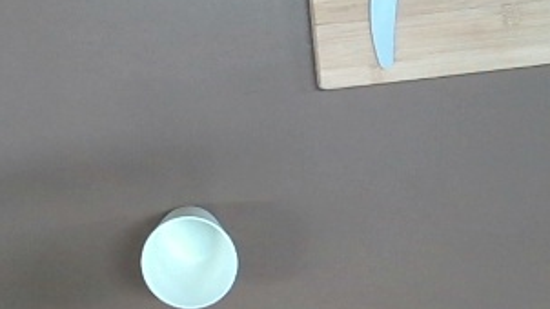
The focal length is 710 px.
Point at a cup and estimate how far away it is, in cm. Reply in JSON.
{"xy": [188, 255], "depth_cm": 57.3}
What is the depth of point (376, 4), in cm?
60.2
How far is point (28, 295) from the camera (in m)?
0.65
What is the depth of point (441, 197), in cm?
63.8
